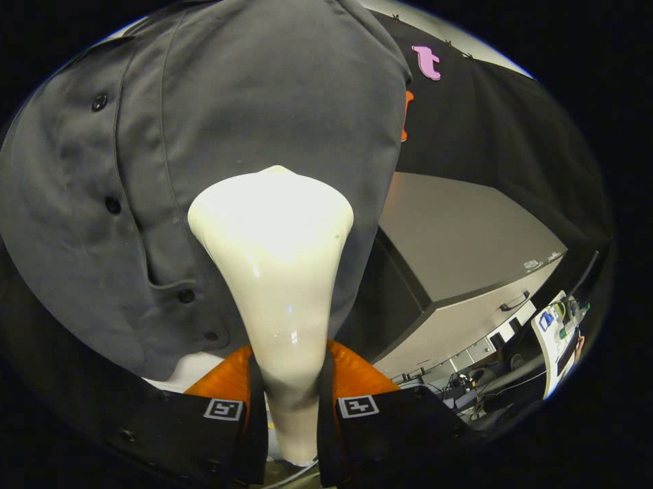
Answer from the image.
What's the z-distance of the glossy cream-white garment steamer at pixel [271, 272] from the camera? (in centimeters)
10.7
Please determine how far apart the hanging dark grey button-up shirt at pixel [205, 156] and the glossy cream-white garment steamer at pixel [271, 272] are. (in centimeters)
9.2
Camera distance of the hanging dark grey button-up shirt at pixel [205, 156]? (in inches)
4.4
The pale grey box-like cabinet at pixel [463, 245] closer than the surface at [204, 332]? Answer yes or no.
no
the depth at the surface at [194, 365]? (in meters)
0.231
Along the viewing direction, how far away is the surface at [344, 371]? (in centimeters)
9.8
